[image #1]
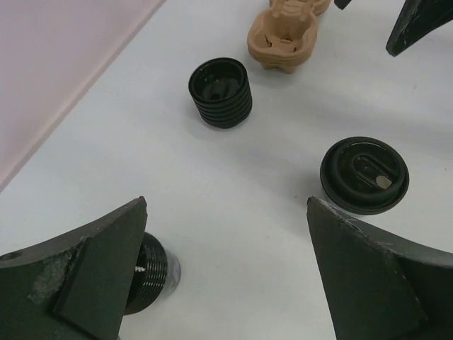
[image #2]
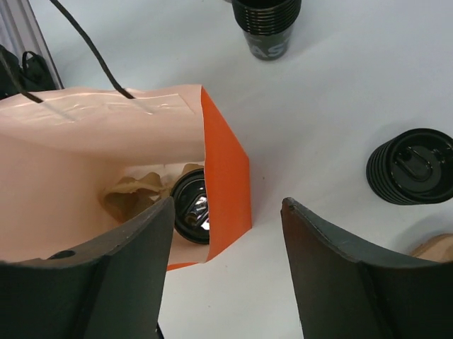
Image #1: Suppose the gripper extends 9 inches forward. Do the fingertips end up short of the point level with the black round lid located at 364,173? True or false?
False
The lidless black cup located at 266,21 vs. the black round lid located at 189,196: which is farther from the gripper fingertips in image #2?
The lidless black cup
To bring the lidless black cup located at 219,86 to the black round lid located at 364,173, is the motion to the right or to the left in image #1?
Right
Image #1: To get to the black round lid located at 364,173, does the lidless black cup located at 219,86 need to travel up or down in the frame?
Down
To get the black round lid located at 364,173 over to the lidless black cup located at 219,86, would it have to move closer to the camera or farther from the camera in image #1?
Farther
